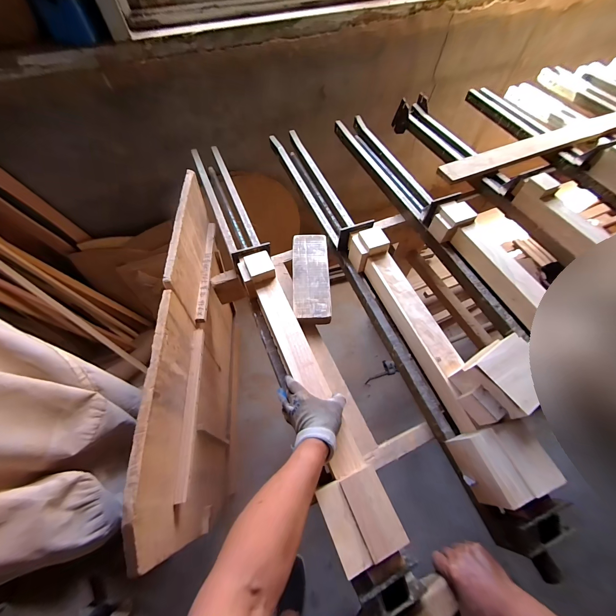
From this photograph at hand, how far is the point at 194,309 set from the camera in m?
0.77

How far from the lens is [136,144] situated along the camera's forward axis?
110.8 centimetres

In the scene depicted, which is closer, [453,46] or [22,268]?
[22,268]

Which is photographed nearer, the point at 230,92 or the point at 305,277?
the point at 305,277

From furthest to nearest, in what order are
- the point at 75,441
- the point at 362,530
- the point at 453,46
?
1. the point at 453,46
2. the point at 75,441
3. the point at 362,530

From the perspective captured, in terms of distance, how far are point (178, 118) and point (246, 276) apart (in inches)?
32.15

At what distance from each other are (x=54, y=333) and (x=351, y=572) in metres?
1.40

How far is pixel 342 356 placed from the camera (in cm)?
148.8

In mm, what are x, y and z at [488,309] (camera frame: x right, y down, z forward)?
(499, 3, 753)

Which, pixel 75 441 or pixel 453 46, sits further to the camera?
pixel 453 46

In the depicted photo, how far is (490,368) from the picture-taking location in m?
0.49

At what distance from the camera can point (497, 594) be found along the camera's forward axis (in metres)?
0.43

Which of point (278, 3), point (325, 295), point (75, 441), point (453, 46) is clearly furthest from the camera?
point (453, 46)

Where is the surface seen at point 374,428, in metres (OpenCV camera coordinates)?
(0.330, 0.597, 1.348)

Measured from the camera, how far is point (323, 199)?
965mm

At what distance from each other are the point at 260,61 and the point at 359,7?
44.0 centimetres

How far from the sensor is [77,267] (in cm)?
123.7

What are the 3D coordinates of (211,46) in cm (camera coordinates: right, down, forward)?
(-33.7, -91.5, 95.1)

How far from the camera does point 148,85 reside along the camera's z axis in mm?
960

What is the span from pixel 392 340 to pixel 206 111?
1107 millimetres

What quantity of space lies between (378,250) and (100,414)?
76.3cm

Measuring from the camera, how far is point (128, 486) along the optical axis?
1.370 ft

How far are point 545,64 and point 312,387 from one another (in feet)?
6.25
